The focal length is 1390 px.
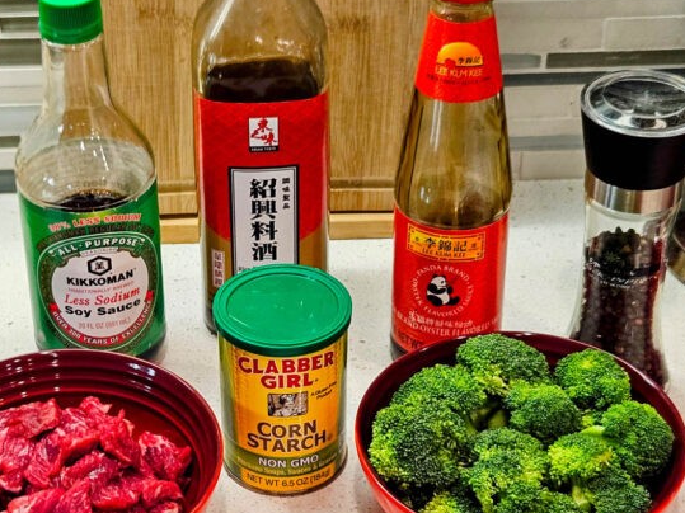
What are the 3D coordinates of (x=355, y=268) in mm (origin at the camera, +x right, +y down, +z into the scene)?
(12, 11, 1308)

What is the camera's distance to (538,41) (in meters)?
1.36

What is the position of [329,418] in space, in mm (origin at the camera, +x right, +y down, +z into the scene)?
(-9, 120, 1030)

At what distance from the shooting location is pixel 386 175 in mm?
1332

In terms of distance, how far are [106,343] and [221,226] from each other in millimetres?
135

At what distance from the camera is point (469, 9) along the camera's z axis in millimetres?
1020

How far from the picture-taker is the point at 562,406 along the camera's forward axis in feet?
3.23

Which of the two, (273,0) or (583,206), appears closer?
(273,0)

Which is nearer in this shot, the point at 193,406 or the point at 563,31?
the point at 193,406

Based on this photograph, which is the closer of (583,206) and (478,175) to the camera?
(478,175)

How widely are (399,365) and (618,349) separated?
0.21m

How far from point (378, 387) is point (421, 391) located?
4 cm

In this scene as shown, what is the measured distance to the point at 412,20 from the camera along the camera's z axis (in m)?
1.25

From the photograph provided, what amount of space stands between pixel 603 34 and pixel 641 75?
0.30m

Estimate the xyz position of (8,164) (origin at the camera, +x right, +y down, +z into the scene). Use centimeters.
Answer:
(-34, -9, 139)

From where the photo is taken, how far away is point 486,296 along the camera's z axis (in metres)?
1.12

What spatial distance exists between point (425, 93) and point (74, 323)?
33 cm

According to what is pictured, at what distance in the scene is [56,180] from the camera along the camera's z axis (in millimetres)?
1108

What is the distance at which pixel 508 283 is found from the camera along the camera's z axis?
1286 mm

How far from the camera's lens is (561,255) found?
1330mm

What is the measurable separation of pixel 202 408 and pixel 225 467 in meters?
0.07
